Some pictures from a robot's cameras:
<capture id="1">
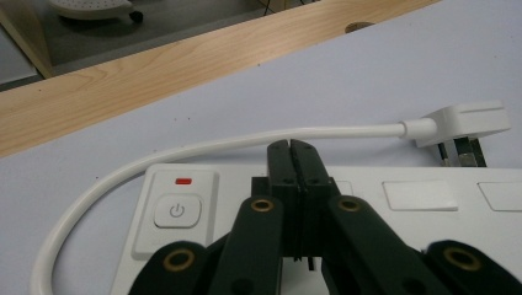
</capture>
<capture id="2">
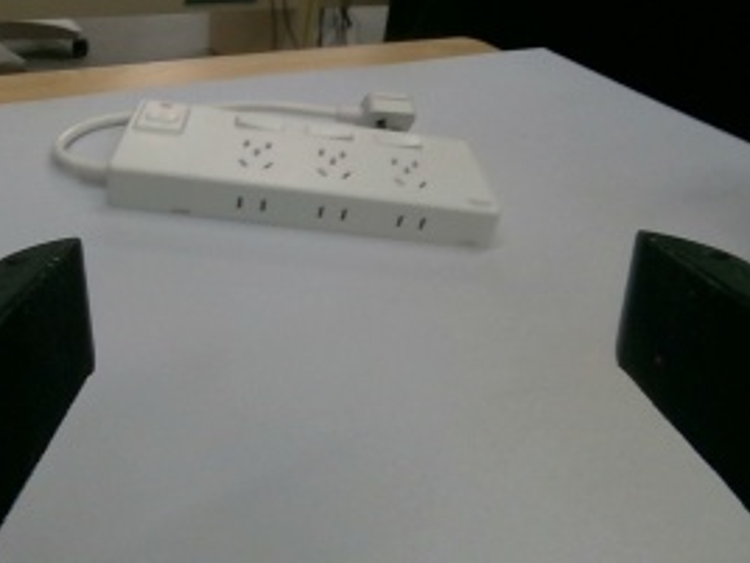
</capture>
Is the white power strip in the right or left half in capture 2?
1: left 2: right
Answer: 1
